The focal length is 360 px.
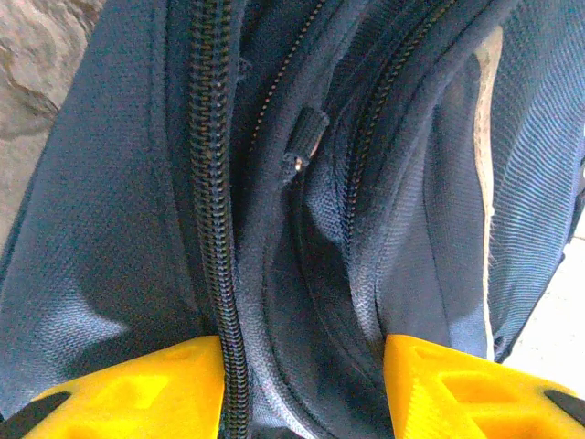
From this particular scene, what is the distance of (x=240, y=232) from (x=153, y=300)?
0.028 metres

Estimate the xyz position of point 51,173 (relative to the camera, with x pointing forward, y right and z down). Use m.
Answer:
(0.074, -0.051, -0.010)

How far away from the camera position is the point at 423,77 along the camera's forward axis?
0.258ft

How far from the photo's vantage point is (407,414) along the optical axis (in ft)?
0.240

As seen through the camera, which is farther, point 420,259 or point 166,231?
point 420,259

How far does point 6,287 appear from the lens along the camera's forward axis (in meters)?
0.080

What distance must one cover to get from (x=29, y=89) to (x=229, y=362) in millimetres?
89

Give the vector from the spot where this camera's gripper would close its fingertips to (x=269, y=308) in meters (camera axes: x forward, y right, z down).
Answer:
(-0.006, -0.008, -0.014)

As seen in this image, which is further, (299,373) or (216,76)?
(299,373)

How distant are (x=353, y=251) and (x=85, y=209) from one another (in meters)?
0.061

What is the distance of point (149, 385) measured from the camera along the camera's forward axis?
0.070m

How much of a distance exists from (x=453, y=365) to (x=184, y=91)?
0.248ft

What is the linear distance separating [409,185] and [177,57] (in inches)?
2.31

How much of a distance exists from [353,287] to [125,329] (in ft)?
0.187

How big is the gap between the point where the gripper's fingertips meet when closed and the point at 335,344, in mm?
15

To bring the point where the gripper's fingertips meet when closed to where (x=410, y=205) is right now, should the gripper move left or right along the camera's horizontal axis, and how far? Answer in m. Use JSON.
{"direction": "right", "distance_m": 0.028}

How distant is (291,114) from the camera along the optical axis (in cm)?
7.6

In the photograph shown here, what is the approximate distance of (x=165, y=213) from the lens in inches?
3.09

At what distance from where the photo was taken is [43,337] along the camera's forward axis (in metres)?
0.083

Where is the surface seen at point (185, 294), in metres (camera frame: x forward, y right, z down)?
(0.087, -0.027, 0.018)

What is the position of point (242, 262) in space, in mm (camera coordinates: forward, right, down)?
(83, -12, 10)

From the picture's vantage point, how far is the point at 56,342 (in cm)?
8.4

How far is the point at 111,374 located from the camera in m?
0.070
